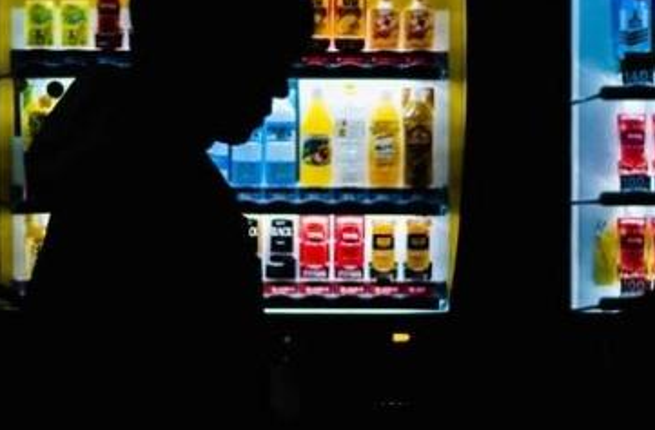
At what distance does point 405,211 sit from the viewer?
11.1 feet

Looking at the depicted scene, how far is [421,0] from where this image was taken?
142 inches

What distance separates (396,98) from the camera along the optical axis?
12.2 ft

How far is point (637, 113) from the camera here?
367cm

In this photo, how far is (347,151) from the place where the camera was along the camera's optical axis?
3660mm

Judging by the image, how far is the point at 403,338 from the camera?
322 centimetres

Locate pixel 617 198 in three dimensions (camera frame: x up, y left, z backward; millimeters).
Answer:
(42, -718, -3347)

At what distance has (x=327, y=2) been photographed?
3553 millimetres

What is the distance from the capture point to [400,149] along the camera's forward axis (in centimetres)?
364

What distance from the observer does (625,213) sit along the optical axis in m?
3.68

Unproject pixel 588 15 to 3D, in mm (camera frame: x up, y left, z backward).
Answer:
(535, -700, -3588)

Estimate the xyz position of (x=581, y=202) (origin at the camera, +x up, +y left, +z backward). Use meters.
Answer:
(0.03, -0.64, -3.41)
